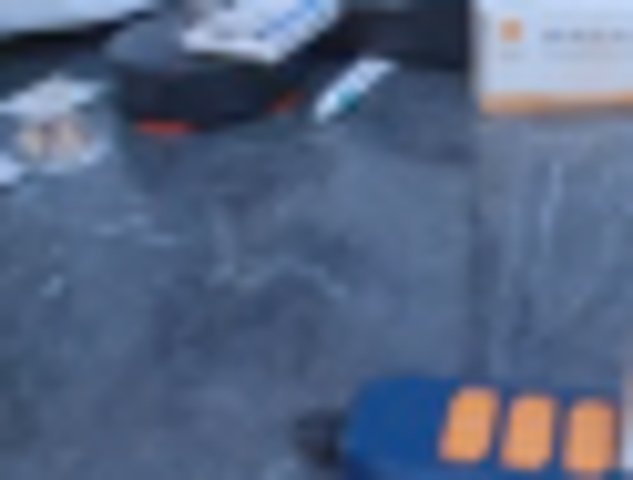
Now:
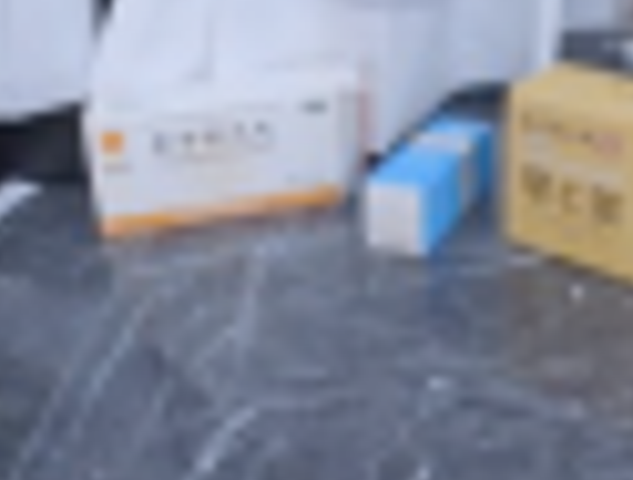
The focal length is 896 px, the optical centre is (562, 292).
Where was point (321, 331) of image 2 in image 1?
out of view
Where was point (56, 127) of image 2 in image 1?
[433, 14]
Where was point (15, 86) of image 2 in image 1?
out of view
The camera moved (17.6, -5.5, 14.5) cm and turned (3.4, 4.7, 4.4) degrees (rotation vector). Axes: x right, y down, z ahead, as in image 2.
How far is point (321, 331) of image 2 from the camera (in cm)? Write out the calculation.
In image 1: out of view, so can't triangulate
Depth ≈ 45.5 cm
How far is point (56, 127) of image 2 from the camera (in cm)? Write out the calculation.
In image 1: (433, 14)
Lens distortion: too large to triangulate
Depth ≈ 55.2 cm
